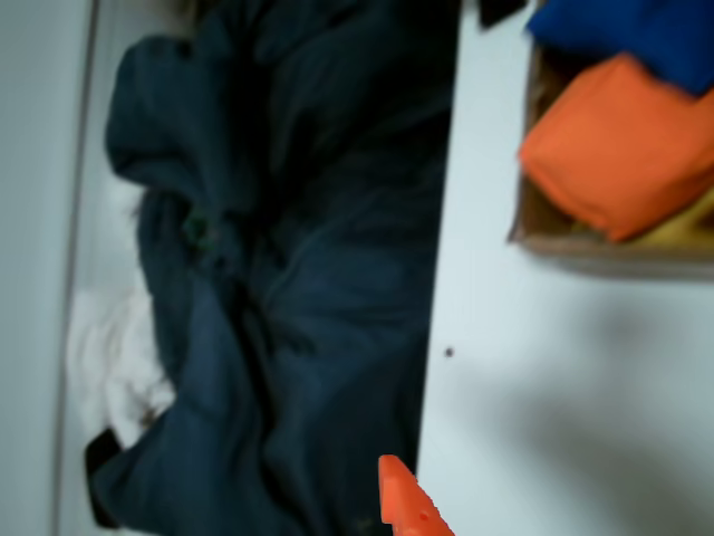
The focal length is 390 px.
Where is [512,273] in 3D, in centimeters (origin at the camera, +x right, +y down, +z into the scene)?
(11.2, 0.0, 27.6)

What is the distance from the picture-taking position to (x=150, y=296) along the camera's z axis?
82.1 centimetres

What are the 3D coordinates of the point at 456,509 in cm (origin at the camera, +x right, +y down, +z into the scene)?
(8.0, 18.5, 30.4)

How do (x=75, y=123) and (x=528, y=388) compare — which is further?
(x=75, y=123)

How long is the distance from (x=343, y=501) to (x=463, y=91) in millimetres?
440

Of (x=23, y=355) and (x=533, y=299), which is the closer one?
(x=533, y=299)

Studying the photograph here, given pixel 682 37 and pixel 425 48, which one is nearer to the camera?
pixel 682 37

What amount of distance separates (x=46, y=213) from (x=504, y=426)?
99.7cm

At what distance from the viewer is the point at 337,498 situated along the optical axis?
445 millimetres

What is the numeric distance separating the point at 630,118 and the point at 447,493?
0.289 metres

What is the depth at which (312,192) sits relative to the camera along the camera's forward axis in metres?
0.439

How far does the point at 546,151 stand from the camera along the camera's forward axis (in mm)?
159

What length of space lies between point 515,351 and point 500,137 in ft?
0.509

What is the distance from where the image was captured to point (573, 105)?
0.152m

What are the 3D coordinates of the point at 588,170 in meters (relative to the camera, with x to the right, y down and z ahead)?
(0.089, -0.039, 0.148)

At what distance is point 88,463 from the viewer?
87.6 cm

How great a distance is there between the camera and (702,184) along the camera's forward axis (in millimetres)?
131

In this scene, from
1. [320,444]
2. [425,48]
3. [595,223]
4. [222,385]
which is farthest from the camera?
[222,385]

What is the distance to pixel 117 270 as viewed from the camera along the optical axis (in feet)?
3.041

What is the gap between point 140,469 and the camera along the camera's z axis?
0.707 m

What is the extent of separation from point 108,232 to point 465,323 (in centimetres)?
89.1

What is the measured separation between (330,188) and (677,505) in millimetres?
366

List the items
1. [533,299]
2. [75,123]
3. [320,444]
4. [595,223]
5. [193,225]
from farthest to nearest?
[75,123] → [193,225] → [320,444] → [533,299] → [595,223]
